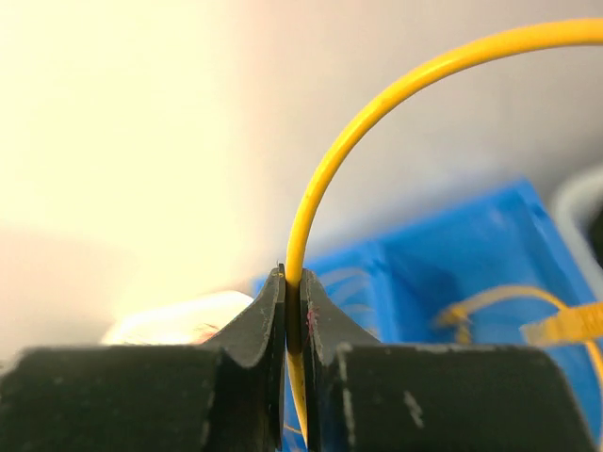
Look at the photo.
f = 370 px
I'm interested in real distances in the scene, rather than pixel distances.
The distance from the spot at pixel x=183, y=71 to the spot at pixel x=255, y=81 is 5.5 cm.
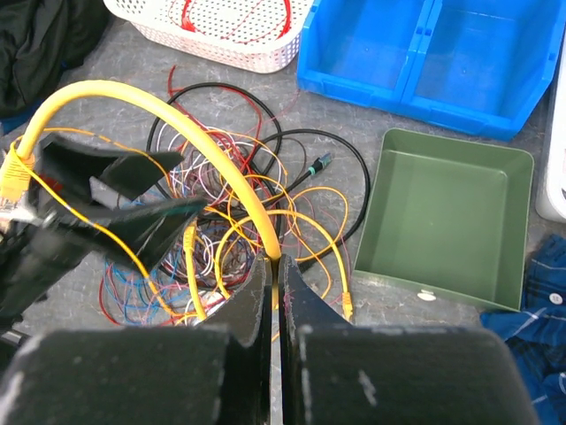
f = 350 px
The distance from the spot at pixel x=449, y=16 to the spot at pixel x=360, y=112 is 22.3 cm.
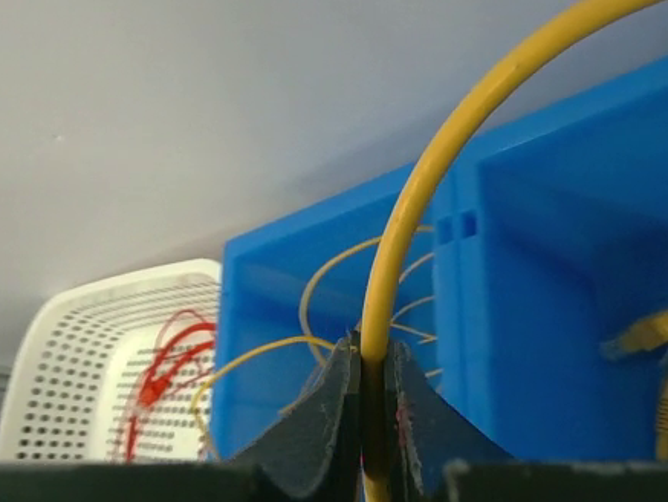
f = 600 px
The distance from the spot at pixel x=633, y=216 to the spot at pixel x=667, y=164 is 4.8 cm.
